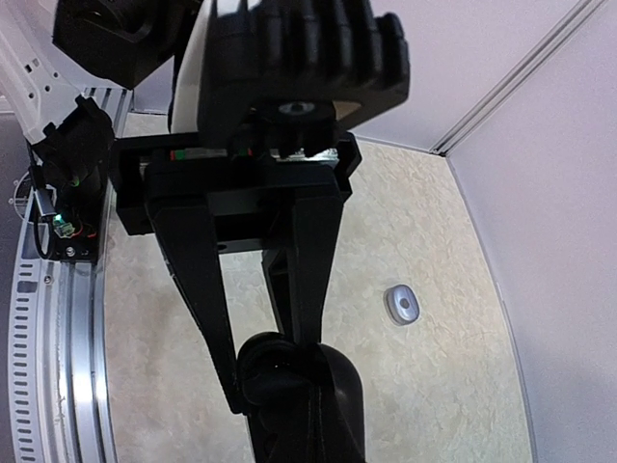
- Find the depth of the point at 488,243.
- 68.2 cm
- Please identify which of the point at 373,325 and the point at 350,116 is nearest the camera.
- The point at 350,116
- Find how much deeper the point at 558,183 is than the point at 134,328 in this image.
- 18.4 cm
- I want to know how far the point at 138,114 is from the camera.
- 46.7 cm
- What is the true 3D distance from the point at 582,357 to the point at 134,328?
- 74.6 cm
